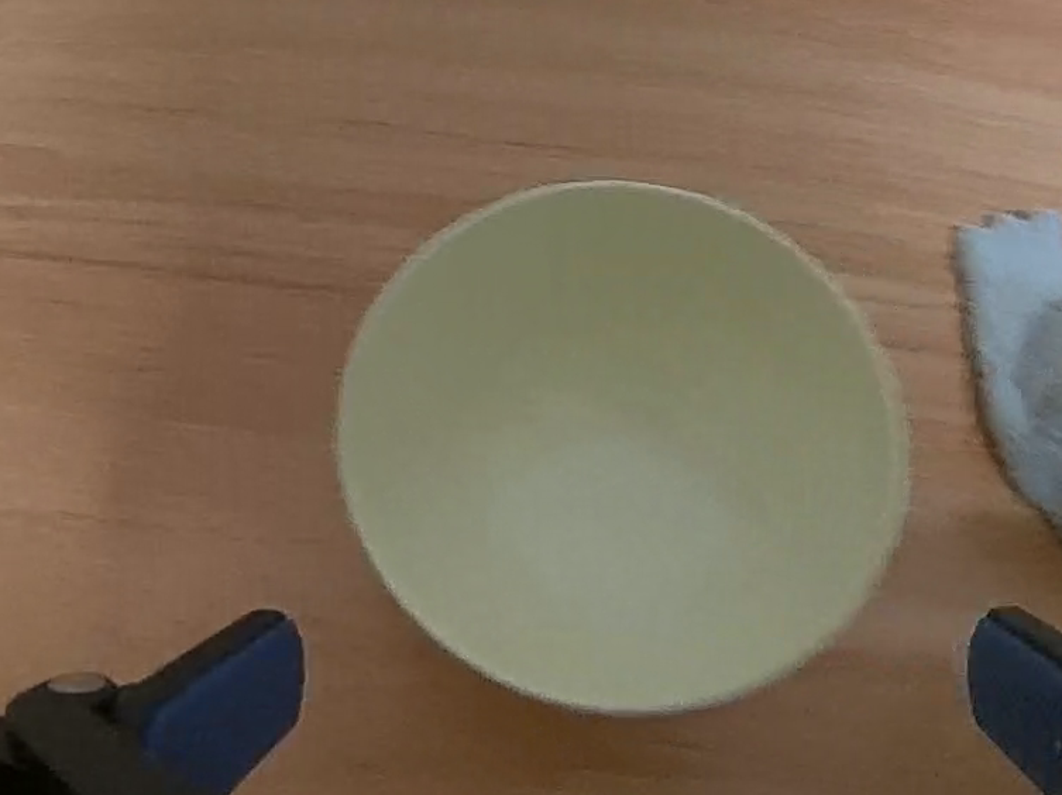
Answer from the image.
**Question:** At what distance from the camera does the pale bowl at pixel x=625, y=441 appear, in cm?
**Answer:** 23.3

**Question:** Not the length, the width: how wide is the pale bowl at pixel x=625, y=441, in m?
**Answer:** 0.117

